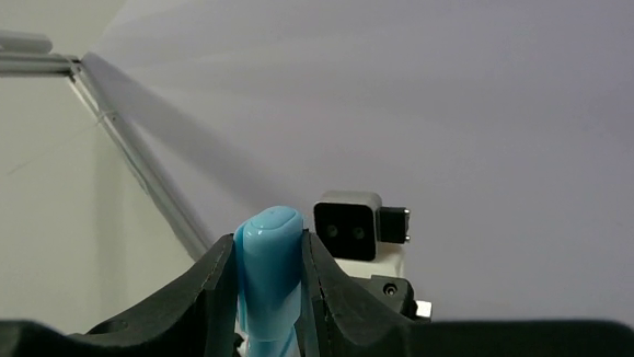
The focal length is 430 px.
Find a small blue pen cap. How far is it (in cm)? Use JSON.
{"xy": [267, 241], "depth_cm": 13.5}
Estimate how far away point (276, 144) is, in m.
0.659
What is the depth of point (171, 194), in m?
0.746
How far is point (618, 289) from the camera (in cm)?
56.5
